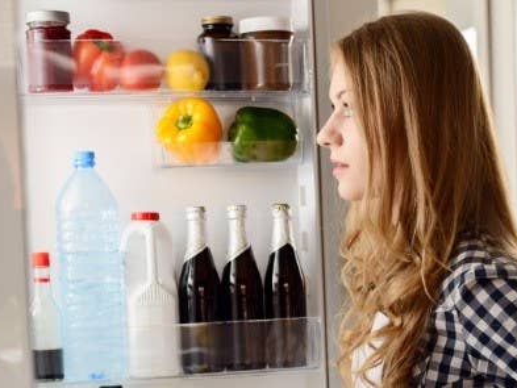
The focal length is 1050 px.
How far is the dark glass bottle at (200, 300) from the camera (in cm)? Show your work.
Endpoints: (194, 206), (202, 373)
True span ≈ 30.0 cm
Apparent span = √((202 − 194)² + (373 − 206)²) = 167 px
Distance from the camera = focal length × true span / apparent span = 1050 × 30.0 / 167 = 188.6 cm
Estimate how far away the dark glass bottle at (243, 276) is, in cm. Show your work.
Endpoints: (234, 203), (249, 369)
True span ≈ 30.0 cm
Apparent span = √((249 − 234)² + (369 − 203)²) = 167 px
Distance from the camera = focal length × true span / apparent span = 1050 × 30.0 / 167 = 188.6 cm
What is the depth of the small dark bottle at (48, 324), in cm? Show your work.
Endpoints: (42, 251), (49, 381)
True span ≈ 22.7 cm
Apparent span = √((49 − 42)² + (381 − 251)²) = 130 px
Distance from the camera = focal length × true span / apparent span = 1050 × 22.7 / 130 = 183.3 cm
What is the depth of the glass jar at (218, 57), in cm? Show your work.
Endpoints: (215, 15), (222, 90)
True span ≈ 13.5 cm
Apparent span = √((222 − 215)² + (90 − 15)²) = 75 px
Distance from the camera = focal length × true span / apparent span = 1050 × 13.5 / 75 = 189.0 cm
